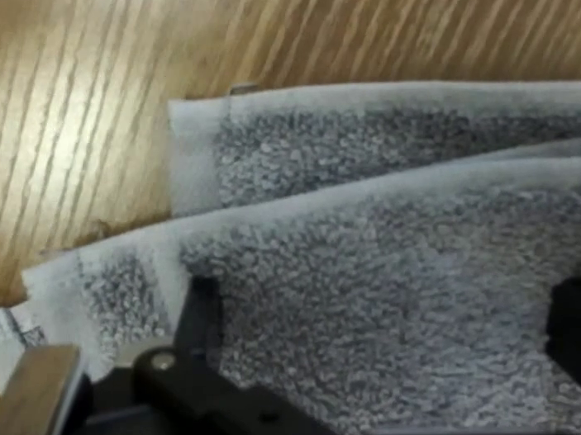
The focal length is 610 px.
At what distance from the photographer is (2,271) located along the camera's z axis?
17.0 cm

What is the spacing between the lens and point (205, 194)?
159 mm

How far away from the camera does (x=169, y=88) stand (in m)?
0.157

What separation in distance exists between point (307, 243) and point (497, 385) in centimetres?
6.4

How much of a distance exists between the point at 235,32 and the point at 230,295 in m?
0.067

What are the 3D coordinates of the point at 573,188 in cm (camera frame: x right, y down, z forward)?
(6.9, -0.7, 14.8)

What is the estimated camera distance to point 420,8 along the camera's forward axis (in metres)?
0.150

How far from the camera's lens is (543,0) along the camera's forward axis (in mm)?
149

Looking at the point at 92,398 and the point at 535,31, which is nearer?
the point at 92,398

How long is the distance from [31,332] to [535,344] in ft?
0.448

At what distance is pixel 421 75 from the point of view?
0.154 m

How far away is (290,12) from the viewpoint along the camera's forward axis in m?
0.151

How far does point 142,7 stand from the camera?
15.2cm

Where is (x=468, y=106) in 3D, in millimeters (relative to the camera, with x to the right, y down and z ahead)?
(43, -27, 149)

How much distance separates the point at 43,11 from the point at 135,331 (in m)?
0.086

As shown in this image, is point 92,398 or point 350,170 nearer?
point 92,398

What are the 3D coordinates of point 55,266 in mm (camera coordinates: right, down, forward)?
(-63, 13, 163)

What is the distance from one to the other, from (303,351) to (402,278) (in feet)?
0.108

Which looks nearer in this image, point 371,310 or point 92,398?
point 92,398

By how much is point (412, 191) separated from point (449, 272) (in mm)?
23

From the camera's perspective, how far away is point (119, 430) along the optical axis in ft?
0.357
